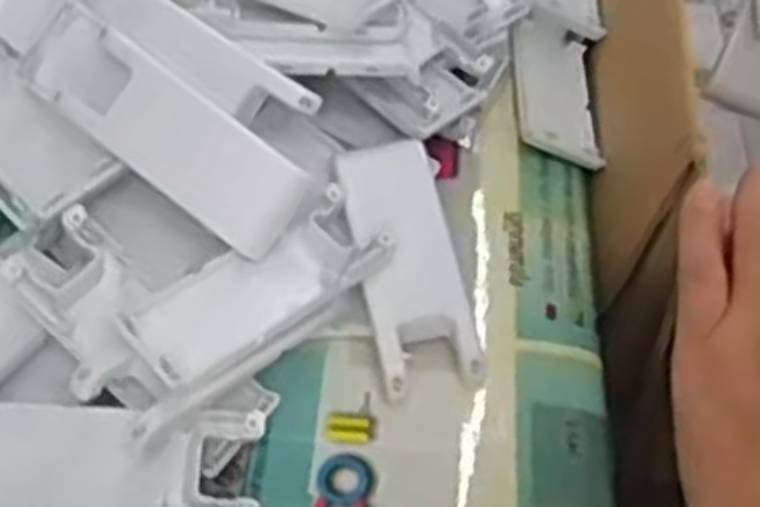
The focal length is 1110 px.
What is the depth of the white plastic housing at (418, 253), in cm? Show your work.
Endpoints: (410, 141), (468, 379)
Physical span ≈ 9.5 cm
Apparent span = sqrt((468 - 410)^2 + (379 - 141)^2) = 245 px
Distance from the camera = focal length * physical span / apparent span = 1110 * 9.5 / 245 = 43.0 cm
